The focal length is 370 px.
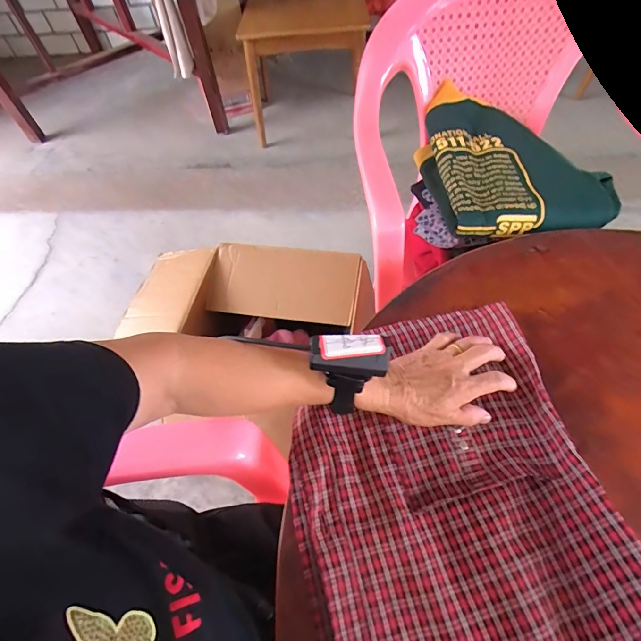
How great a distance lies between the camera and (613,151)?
136.6 centimetres

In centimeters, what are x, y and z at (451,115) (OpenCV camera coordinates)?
(23.5, -36.6, 66.9)

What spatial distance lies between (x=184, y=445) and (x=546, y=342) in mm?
408

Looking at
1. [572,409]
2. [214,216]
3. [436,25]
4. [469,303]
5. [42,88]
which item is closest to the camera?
[572,409]

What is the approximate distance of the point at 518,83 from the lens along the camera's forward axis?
681mm

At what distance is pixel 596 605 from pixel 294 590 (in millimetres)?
233

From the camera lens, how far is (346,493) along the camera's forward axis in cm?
35.0

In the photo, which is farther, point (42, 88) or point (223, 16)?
point (42, 88)

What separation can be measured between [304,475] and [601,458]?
0.288 m

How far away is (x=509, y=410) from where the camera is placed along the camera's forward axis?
38.8cm

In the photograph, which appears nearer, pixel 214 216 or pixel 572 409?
pixel 572 409

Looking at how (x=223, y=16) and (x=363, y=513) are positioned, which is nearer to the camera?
(x=363, y=513)

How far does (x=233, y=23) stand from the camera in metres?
1.412

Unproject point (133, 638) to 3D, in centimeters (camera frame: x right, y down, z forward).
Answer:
(-9.3, 15.9, 18.7)

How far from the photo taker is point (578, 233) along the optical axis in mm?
523

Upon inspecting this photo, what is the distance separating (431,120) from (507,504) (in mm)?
632

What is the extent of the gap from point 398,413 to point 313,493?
109 millimetres

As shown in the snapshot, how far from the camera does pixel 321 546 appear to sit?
0.327 meters

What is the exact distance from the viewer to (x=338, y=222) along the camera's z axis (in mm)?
1384

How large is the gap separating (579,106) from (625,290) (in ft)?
4.663

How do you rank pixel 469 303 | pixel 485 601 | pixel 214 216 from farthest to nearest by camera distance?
pixel 214 216 → pixel 469 303 → pixel 485 601

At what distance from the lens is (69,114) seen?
66.95 inches

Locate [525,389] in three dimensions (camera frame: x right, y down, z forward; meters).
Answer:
(0.219, 0.074, 0.400)
